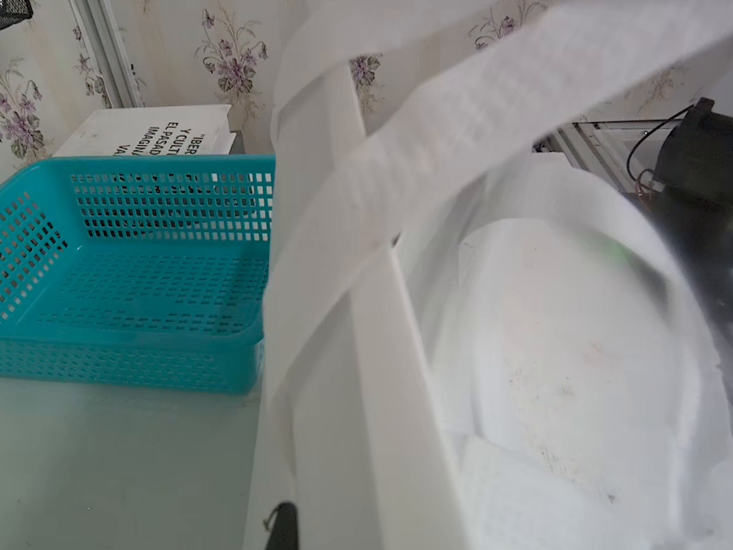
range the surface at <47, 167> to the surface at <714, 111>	0.690 meters
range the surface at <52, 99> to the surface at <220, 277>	0.398 meters
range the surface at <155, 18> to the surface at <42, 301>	0.473 meters
